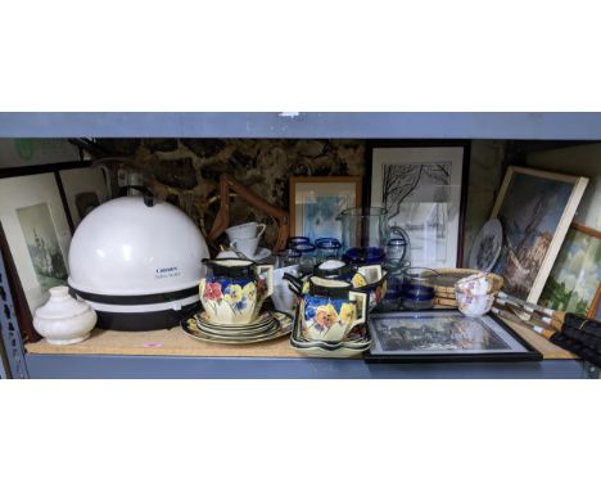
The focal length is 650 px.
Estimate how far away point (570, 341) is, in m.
1.467
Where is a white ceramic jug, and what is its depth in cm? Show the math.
Location: (64, 318)
Edges: (36, 310), (94, 325)
Span in pixels = sqrt((94 - 36)^2 + (325 - 310)^2) = 60 px
Real span ≈ 13.6 cm
Depth = focal length * real span / span in pixels = 650 * 13.6 / 60 = 147.3 cm
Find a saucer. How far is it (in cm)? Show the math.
Location: (240, 339)
Edges: (186, 333), (292, 327)
Span in pixels = sqrt((292 - 186)^2 + (333 - 327)^2) = 106 px
Real span ≈ 25.1 cm
Depth = focal length * real span / span in pixels = 650 * 25.1 / 106 = 153.9 cm
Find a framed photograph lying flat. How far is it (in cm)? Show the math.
Location: (444, 338)
Edges: (371, 334), (541, 355)
Span in pixels = sqrt((541 - 371)^2 + (355 - 334)^2) = 171 px
Real span ≈ 40.0 cm
Depth = focal length * real span / span in pixels = 650 * 40.0 / 171 = 152.0 cm
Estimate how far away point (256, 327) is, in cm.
150.7
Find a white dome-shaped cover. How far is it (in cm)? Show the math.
Location: (136, 249)
Edges: (69, 252), (206, 246)
Span in pixels = sqrt((206 - 69)^2 + (252 - 246)^2) = 137 px
Real span ≈ 31.6 cm
Depth = focal length * real span / span in pixels = 650 * 31.6 / 137 = 149.9 cm
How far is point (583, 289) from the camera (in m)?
1.529
